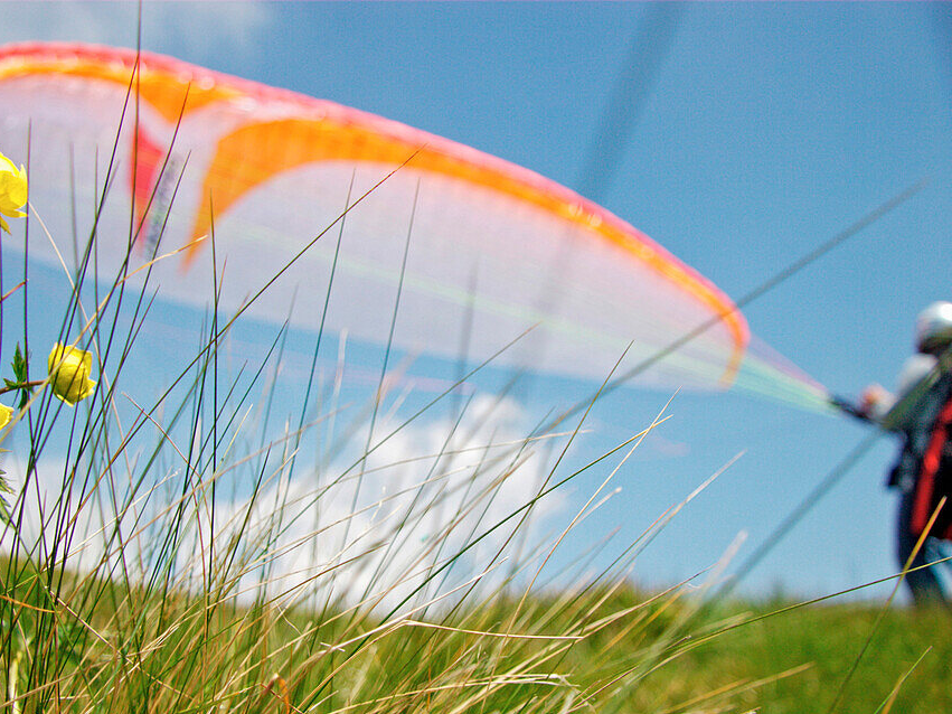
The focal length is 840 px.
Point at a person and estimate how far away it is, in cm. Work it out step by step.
Location: (942, 444)
Edges: (934, 602), (946, 302)
Apparent size = √((946 − 934)² + (602 − 302)²) = 300 px
Physical size ≈ 171.9 cm
Depth = focal length × physical size / apparent size = 840 × 171.9 / 300 = 481.3 cm
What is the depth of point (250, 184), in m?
6.639
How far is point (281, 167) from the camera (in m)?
6.505
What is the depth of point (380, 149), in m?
6.362
